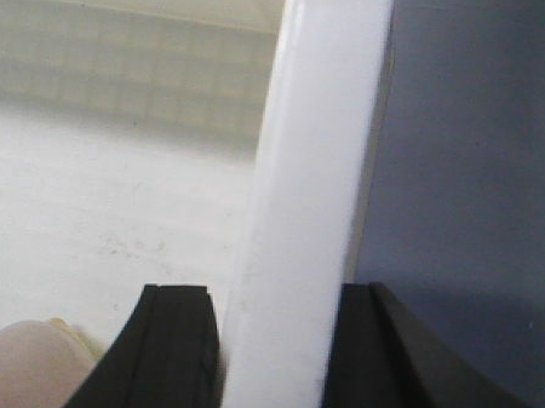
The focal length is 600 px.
Which one is more in the foreground, the point at 429,159 or the point at 373,366?
=> point at 373,366
Checking: how far is the point at 135,219 from my camera right now (inches)? Number only.
=> 12.3
Need to know if the point at 472,165 is further from the camera than the point at 108,84.
=> Yes
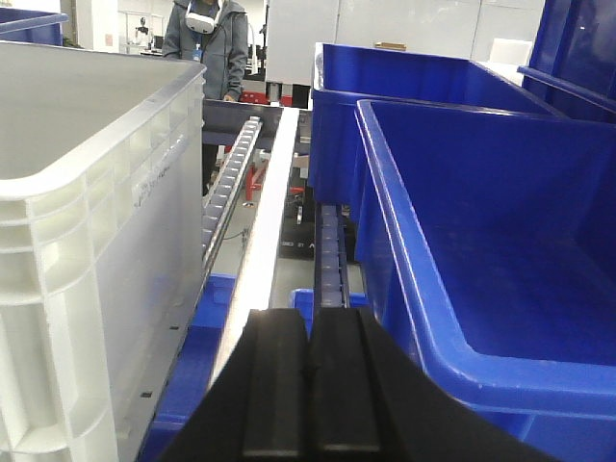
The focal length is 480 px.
Which one is more in the foreground, the point at 133,372 or the point at 477,91?
=> point at 133,372
Checking: how far is the point at 322,285 from my camera right now (inches)? Number only.
=> 21.7
Need to know if the point at 32,414 is further from the camera than the point at 253,109.
=> No
